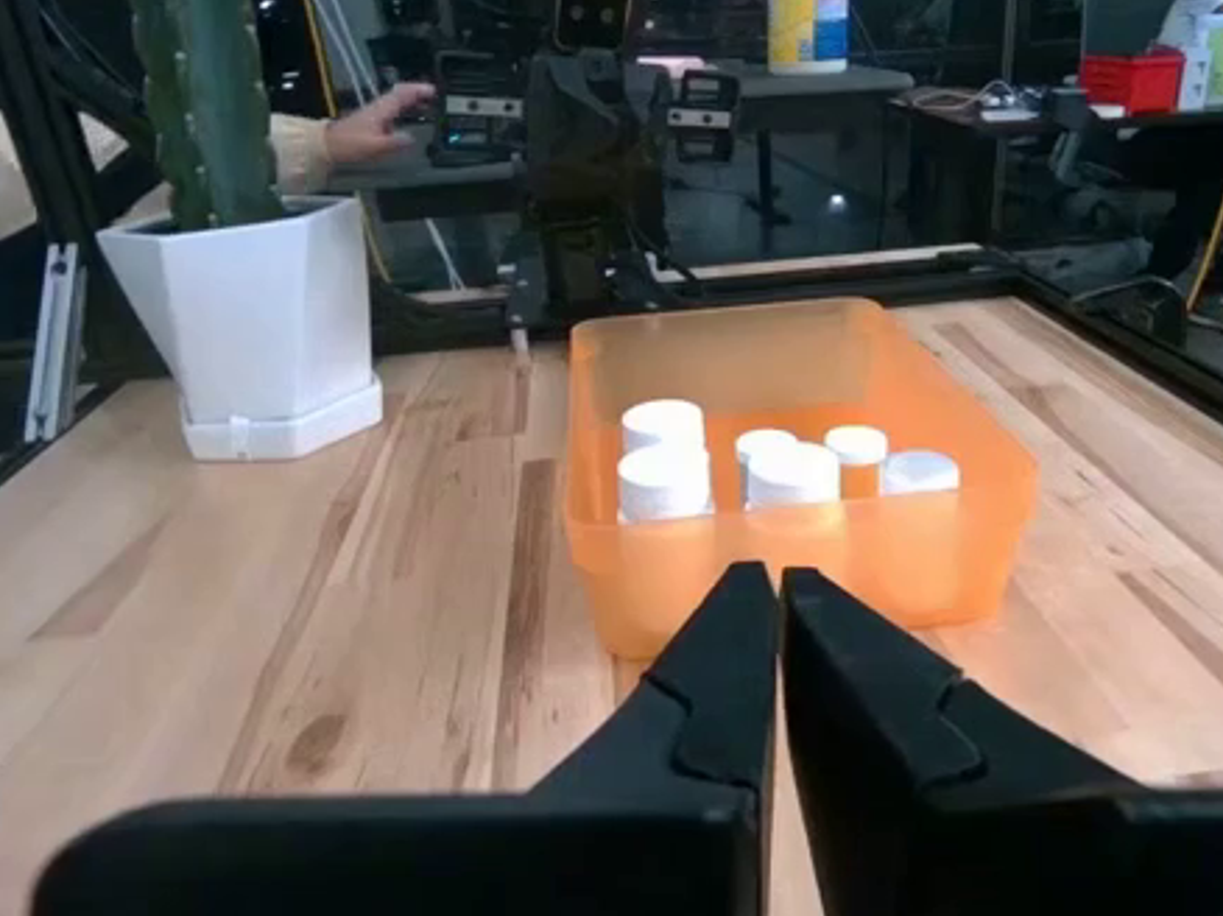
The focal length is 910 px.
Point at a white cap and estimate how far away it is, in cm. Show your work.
Location: (917, 470)
Edge pixels: (883, 471), (959, 471)
Span in pixels = 959 - 883 = 76 px
True span ≈ 3.0 cm
Depth = focal length * true span / span in pixels = 910 * 3.0 / 76 = 35.9 cm
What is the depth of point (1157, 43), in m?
2.484
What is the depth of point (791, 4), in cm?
117.9
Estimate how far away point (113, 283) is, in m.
0.676
